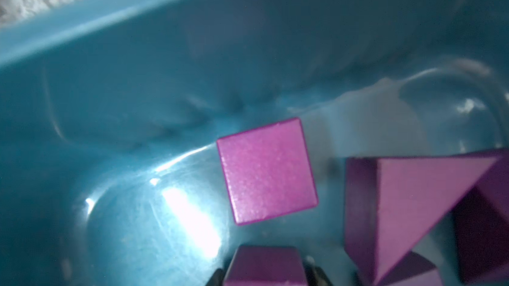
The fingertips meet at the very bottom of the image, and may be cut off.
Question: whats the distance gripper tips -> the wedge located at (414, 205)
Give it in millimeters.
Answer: approximately 67 mm

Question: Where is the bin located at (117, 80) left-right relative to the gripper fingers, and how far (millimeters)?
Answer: 41 mm left

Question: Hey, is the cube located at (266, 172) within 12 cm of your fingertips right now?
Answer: yes

